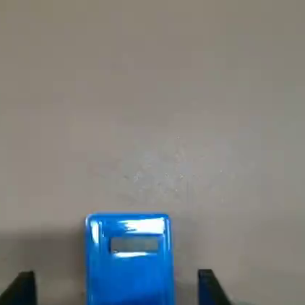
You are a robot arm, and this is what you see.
1. Please give the three-axis offset from the jaws to the eraser at (x=130, y=274). Give it in millimeters. Answer in a sentence.
Head 6 millimeters right, 4 millimeters down and 6 millimeters forward.
